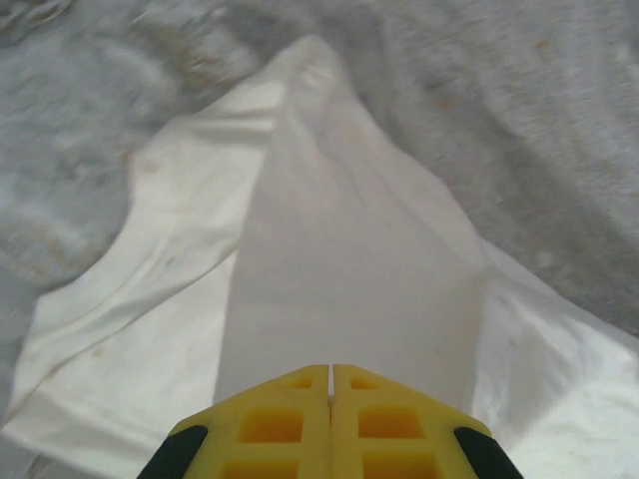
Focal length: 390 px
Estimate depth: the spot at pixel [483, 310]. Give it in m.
Roughly 0.246 metres
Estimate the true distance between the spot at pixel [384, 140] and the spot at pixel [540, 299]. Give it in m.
Roughly 0.139 metres
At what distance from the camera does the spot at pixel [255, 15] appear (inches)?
Roughly 8.6 inches
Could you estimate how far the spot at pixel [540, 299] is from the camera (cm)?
Roughly 24.4 centimetres
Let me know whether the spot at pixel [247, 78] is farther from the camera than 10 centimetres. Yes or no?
Yes
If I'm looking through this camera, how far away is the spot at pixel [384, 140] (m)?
Roughly 0.234 metres
